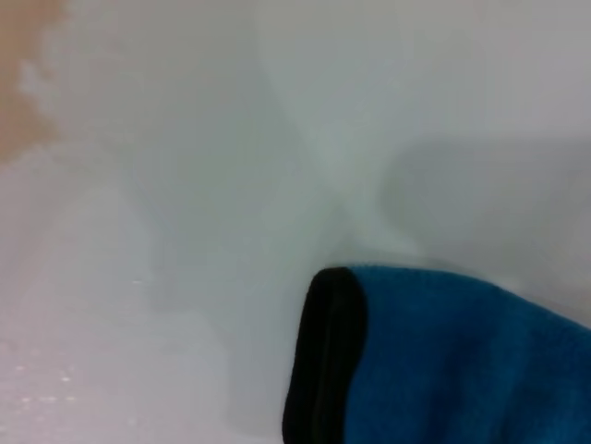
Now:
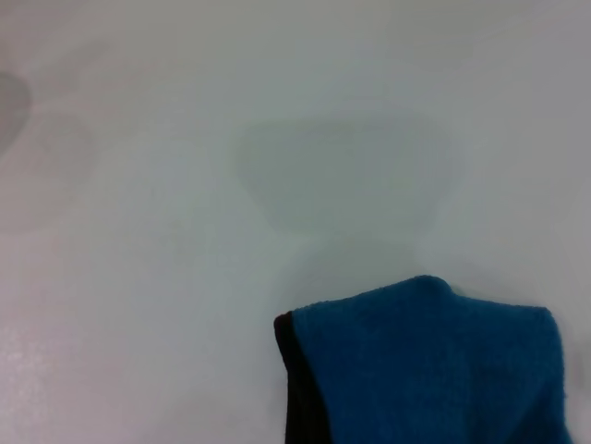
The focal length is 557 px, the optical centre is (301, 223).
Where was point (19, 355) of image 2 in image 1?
out of view
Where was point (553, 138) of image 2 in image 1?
out of view
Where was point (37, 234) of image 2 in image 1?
out of view
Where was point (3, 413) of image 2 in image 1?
out of view
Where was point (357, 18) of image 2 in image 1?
out of view
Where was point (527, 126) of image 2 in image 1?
out of view
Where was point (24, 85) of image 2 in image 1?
out of view
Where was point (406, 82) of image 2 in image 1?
out of view
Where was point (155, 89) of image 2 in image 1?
out of view
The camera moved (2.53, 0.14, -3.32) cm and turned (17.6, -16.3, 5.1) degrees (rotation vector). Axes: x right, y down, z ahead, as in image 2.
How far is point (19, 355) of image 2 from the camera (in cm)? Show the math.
Match in image 1: out of view, so can't triangulate
Depth by eye ≈ 24.8 cm
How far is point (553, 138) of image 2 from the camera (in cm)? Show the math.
Match in image 1: out of view, so can't triangulate
Depth by eye ≈ 25.3 cm
